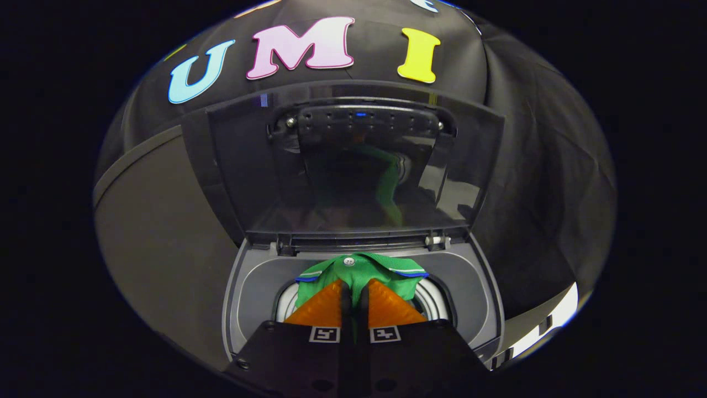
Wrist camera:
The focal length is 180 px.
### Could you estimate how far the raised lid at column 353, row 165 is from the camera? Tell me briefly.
Approximately 0.183 metres.

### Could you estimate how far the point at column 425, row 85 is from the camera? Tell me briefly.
Approximately 0.449 metres.

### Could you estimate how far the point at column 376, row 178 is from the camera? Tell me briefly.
Approximately 0.195 metres.

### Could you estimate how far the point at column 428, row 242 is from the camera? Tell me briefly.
Approximately 0.249 metres.

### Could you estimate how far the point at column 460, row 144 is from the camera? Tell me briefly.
Approximately 0.172 metres.

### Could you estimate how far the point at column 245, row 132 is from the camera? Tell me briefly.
Approximately 0.149 metres.

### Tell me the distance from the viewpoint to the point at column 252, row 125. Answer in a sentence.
I'd say 0.145 metres.

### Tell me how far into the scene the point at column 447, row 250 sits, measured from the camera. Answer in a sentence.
The point at column 447, row 250 sits about 0.239 metres away.

